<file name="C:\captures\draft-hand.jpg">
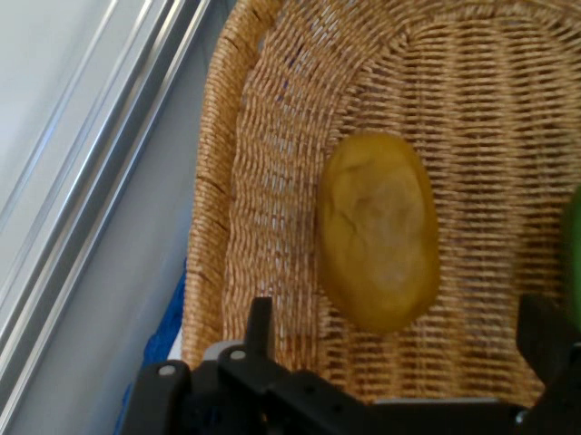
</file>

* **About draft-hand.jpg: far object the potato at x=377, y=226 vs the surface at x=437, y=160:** The surface at x=437, y=160
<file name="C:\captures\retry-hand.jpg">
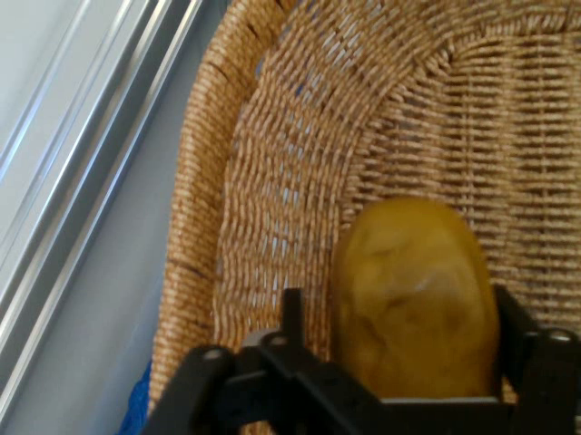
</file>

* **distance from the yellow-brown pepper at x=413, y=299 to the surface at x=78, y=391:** 14 in
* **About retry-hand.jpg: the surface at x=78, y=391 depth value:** 17 in
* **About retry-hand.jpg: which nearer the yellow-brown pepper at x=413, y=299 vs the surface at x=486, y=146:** The yellow-brown pepper at x=413, y=299
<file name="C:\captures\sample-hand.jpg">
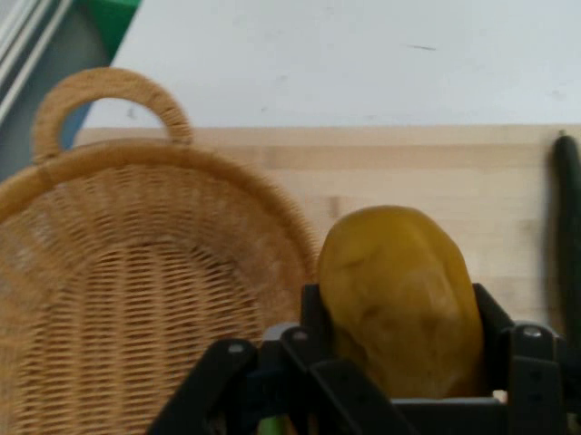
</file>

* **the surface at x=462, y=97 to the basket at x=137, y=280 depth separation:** 3 in
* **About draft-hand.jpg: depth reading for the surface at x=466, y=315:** 10 in
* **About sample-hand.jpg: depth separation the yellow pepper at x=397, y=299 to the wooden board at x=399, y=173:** 12 in
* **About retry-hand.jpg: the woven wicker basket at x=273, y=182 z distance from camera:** 9 in
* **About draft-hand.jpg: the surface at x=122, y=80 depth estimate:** 16 in
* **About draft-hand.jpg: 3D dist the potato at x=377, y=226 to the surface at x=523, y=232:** 3 in
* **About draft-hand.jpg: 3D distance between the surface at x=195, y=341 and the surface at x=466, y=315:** 5 in
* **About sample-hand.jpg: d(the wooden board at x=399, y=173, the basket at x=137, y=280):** 9 in
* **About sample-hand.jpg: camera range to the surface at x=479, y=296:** 6 in
